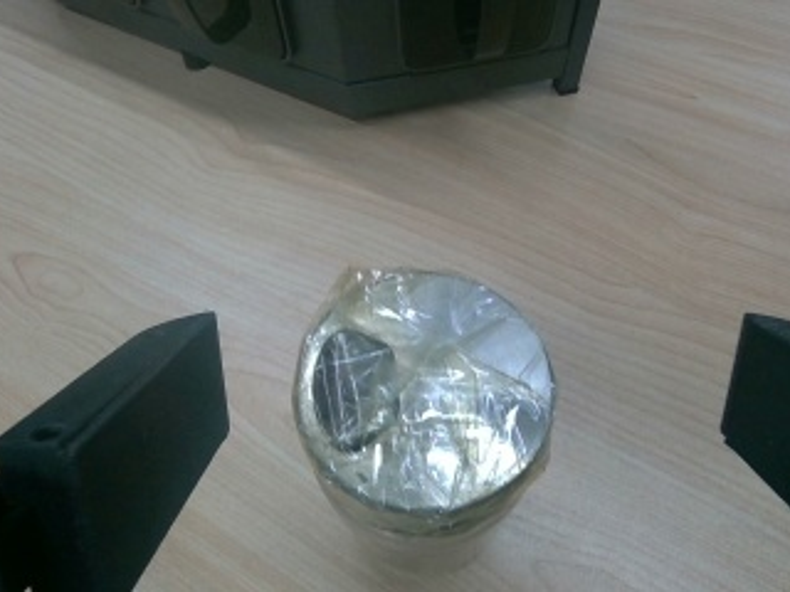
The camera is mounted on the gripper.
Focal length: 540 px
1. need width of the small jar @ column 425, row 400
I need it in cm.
4.9 cm
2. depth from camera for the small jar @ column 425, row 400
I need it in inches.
4.0 in
